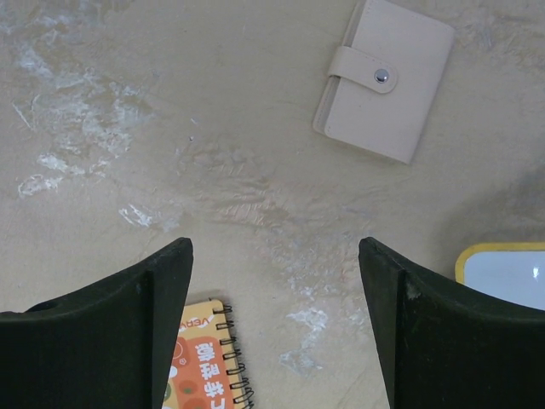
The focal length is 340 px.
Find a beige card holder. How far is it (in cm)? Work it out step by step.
Location: (387, 68)
Opposite edges: (333, 60), (433, 95)
Size in the image = sqrt((433 - 333)**2 + (95 - 60)**2) = 106 px
Real size ~ 8.0 cm
Depth = focal length * real size / size in the image = 340 * 8.0 / 106 = 25.7 cm
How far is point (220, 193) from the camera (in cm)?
25.7
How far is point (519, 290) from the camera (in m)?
0.236
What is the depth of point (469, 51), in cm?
26.4
